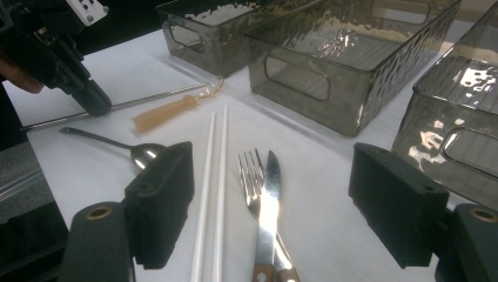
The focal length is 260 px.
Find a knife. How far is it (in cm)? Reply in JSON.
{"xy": [263, 262], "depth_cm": 17.2}
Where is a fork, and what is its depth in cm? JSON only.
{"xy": [251, 173], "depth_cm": 24.1}
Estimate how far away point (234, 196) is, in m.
0.22
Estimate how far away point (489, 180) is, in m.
0.18
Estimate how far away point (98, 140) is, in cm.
29.3
